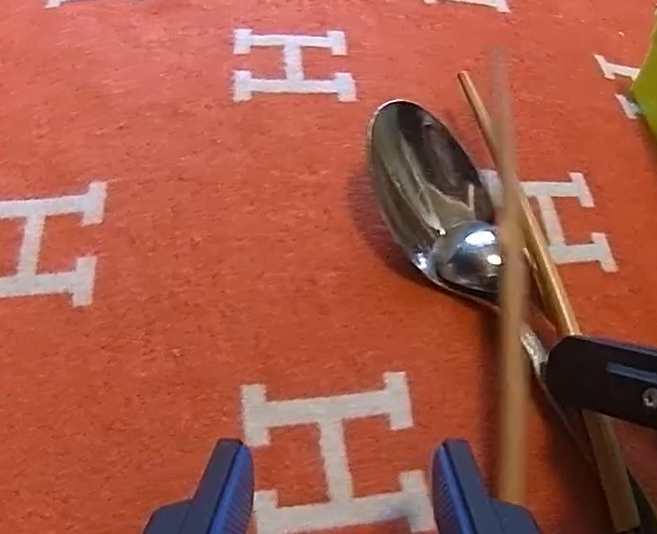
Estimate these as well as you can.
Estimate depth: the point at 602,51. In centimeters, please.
26.5 centimeters
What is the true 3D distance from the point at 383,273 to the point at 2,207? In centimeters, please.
12.4 centimeters
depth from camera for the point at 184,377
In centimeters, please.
15.3 centimeters
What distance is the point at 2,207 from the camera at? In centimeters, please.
17.0 centimeters
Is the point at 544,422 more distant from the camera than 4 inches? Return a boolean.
true
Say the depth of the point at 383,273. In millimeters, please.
178 millimeters
